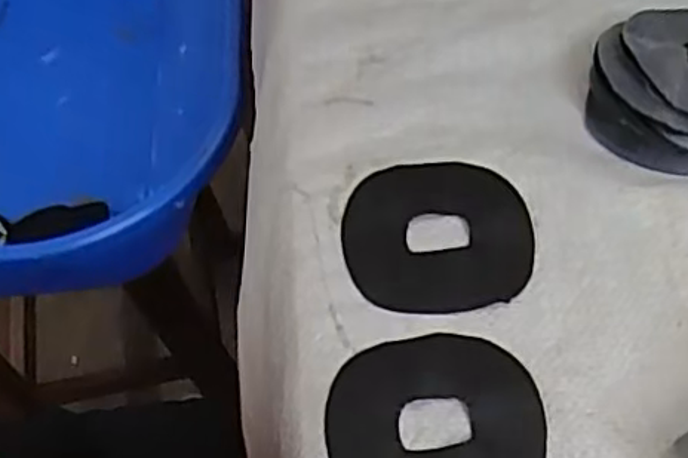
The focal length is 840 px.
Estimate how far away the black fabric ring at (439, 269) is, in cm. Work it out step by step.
Edges: (341, 238), (535, 239)
Physical size ≈ 8.4 cm
Size in the image = √((535 − 341)² + (239 − 238)²) = 194 px
Distance = focal length × physical size / size in the image = 840 × 8.4 / 194 = 36.4 cm
